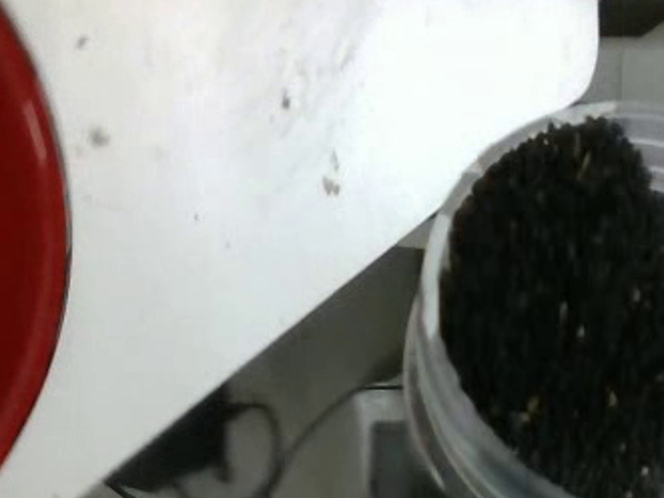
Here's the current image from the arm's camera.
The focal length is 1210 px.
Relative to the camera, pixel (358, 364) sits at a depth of 147 cm.
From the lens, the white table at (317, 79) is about 49 cm away.
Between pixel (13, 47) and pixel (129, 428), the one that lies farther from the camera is pixel (129, 428).
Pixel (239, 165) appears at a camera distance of 45 cm.
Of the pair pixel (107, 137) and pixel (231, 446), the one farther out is pixel (231, 446).
